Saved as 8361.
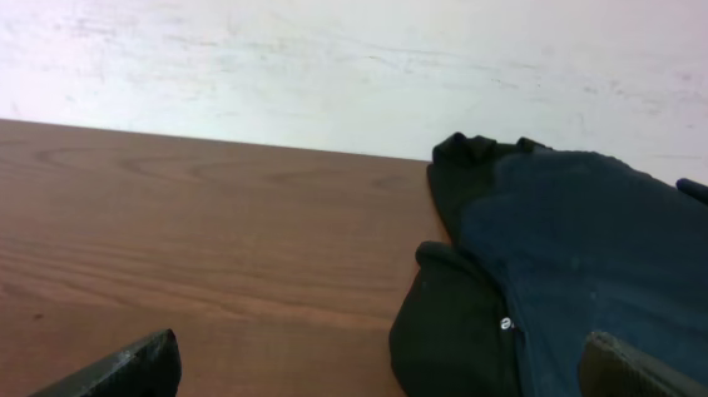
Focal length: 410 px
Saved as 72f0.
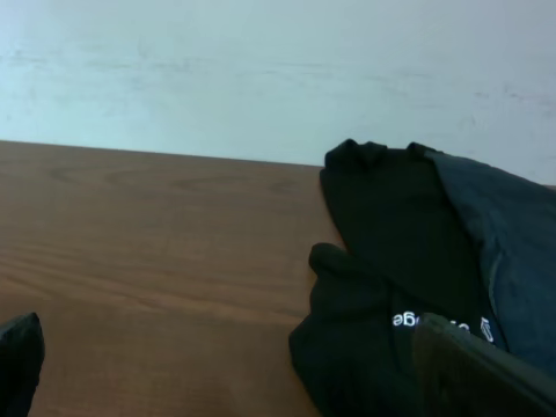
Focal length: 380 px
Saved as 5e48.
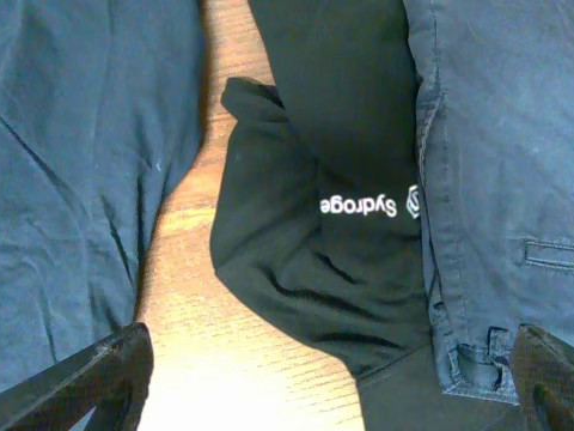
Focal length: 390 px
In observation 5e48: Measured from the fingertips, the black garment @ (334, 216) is 16.8 centimetres away.
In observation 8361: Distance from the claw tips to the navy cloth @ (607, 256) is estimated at 29.3 centimetres.
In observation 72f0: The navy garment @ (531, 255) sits 29.3 centimetres from the camera.
